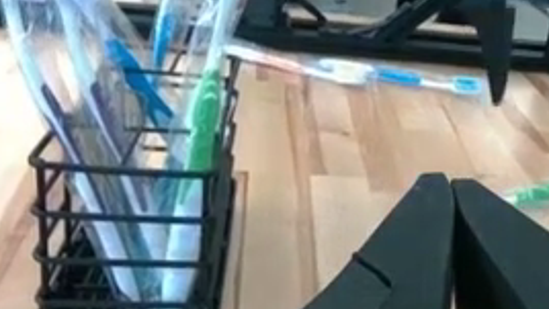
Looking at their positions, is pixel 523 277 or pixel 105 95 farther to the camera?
pixel 105 95

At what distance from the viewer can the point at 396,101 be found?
644 mm

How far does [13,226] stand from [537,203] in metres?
0.358

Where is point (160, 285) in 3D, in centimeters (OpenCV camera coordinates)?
(-5.1, 6.0, 33.1)

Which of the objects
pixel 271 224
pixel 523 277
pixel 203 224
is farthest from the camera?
pixel 271 224

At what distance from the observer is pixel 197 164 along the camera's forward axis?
317mm

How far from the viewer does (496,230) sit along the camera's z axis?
82 millimetres

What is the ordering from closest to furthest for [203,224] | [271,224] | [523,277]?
[523,277] → [203,224] → [271,224]

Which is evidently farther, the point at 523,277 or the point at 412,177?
the point at 412,177

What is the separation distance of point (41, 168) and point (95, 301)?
7.9 cm

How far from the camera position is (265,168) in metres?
0.512

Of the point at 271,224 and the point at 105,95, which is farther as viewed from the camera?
the point at 271,224

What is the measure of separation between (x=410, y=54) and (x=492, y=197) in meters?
0.692

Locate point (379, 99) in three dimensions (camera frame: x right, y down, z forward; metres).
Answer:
(0.105, -0.054, 0.646)

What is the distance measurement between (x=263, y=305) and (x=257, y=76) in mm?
334

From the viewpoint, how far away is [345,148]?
21.72 inches

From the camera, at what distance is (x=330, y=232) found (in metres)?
0.443

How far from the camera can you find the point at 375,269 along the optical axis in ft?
0.240

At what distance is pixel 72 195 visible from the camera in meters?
0.322

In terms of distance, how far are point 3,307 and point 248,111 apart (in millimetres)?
280

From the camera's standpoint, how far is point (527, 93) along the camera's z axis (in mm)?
697

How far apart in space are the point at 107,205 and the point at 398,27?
51.7cm

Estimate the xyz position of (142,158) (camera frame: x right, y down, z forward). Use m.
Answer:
(-0.062, 0.001, 0.336)
